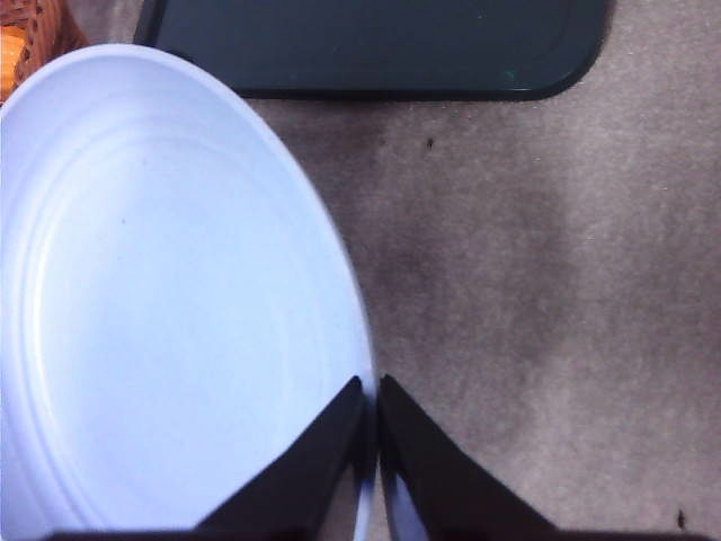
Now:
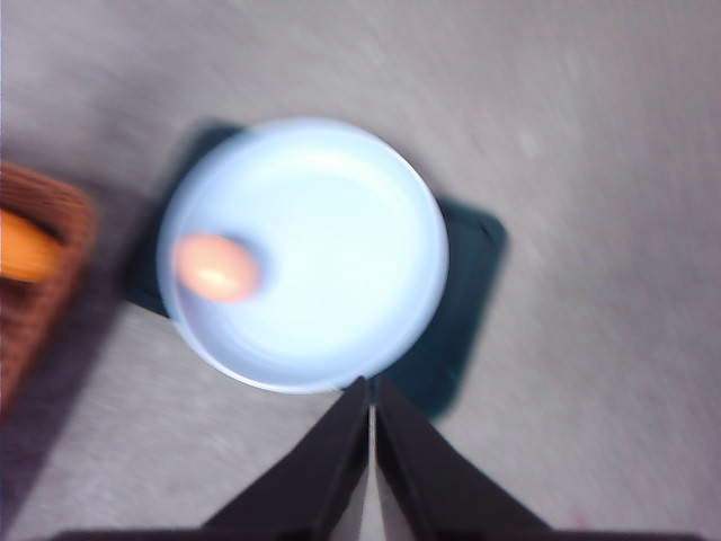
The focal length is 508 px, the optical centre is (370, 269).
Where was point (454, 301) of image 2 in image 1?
out of view
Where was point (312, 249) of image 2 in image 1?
out of view
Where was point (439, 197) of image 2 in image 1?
out of view
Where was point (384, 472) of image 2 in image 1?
on the gripper
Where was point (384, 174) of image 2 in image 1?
out of view
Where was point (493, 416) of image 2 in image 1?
[688, 36]
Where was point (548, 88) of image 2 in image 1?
out of view
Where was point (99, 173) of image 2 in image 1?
out of view
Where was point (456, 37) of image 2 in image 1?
out of view
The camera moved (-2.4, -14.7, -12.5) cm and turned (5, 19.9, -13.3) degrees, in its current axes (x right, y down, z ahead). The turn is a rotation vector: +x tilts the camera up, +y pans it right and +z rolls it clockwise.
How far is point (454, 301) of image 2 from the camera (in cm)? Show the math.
In image 1: out of view, so can't triangulate
Depth ≈ 37.2 cm
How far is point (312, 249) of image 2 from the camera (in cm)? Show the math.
In image 1: out of view, so can't triangulate
Depth ≈ 38.6 cm
